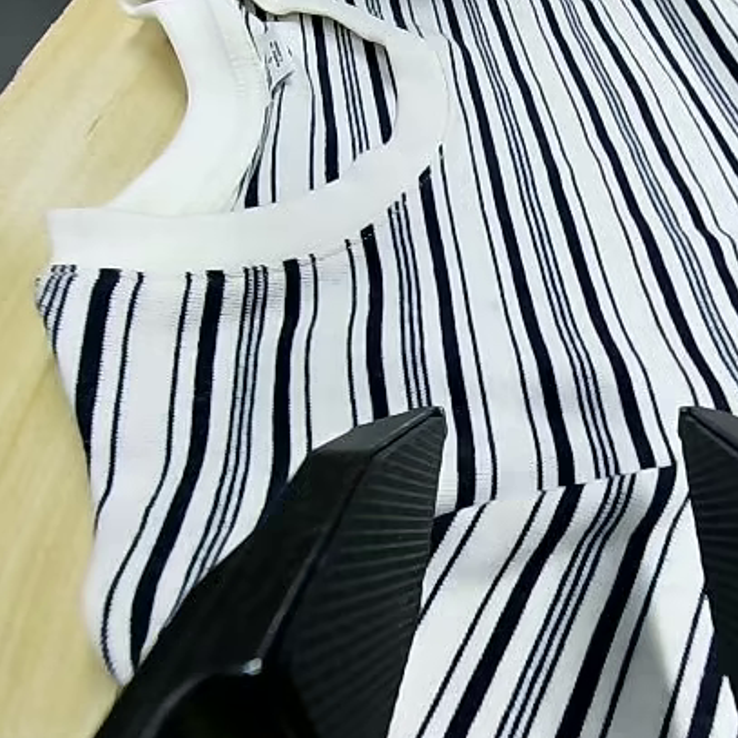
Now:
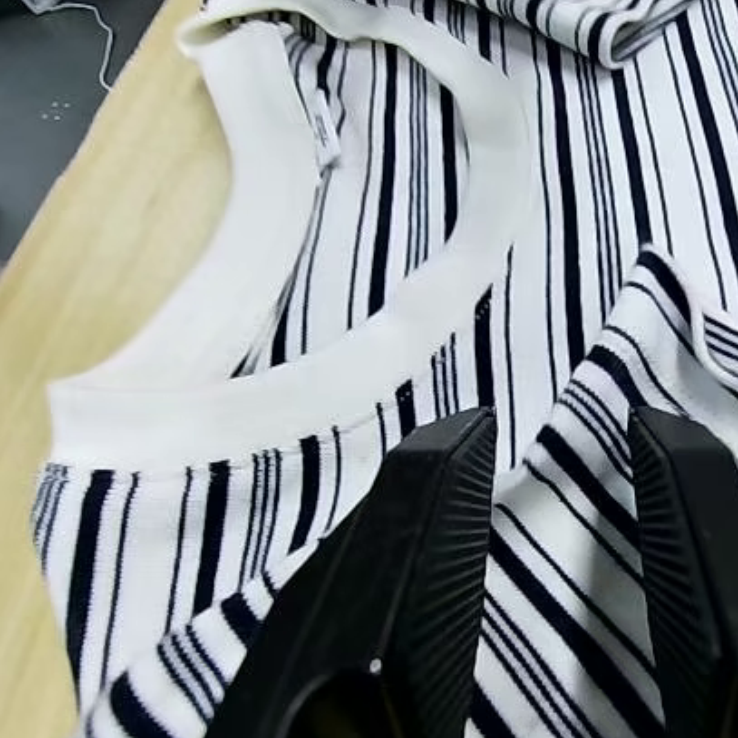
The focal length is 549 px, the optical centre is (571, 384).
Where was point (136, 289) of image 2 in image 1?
[91, 180]
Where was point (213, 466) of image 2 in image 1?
[209, 273]
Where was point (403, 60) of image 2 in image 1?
[330, 27]
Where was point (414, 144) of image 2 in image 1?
[346, 80]
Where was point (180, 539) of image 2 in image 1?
[180, 331]
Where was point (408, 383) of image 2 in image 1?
[370, 227]
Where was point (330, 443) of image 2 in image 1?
[309, 266]
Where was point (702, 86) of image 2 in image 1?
[570, 56]
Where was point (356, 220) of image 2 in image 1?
[309, 119]
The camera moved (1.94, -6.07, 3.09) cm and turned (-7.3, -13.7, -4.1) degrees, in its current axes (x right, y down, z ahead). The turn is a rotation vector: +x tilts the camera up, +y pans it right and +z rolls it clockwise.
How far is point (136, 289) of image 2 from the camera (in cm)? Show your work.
Match in image 1: (91, 180)
Lens distortion: small
With the camera's turn undone = (91, 180) rotated by (7.3, 13.7, 4.1) degrees = (283, 109)
Parallax in y = 109 - 289 = -180 px
Pixels from centre = 109 - 384 = -275 px
Depth = (focal length × move down - pixels from centre × move ahead) / parallax = (549 × (-6.07) - (-275) × 3.09) / (-180) = (-3332.43 - (-849.75)) / (-180) = -2482.68 / (-180) = 13.8 cm
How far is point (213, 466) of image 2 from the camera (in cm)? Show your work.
Match in image 1: (209, 273)
Lens distortion: small
With the camera's turn undone = (209, 273) rotated by (7.3, 13.7, 4.1) degrees = (376, 196)
Parallax in y = 196 - 466 = -270 px
Pixels from centre = 196 - 384 = -188 px
Depth = (focal length × move down - pixels from centre × move ahead) / parallax = (549 × (-6.07) - (-188) × 3.09) / (-270) = (-3332.43 - (-580.92)) / (-270) = -2751.51 / (-270) = 10.2 cm
